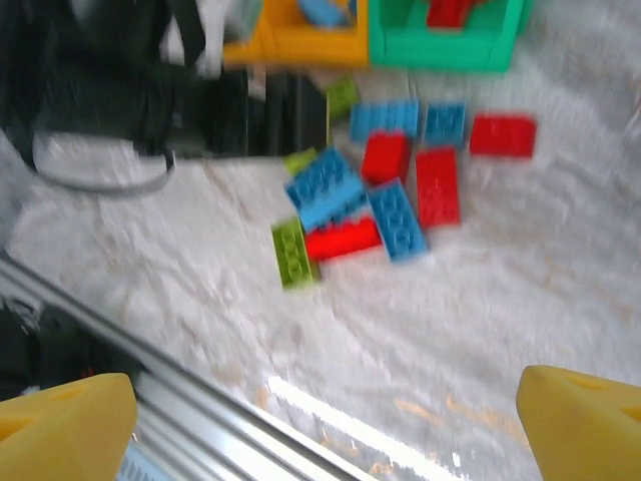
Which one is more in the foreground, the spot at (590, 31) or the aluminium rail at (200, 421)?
the spot at (590, 31)
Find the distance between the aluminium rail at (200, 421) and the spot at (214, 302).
about 119 mm
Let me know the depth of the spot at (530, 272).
about 297 mm
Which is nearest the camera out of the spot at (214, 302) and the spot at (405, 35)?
the spot at (405, 35)
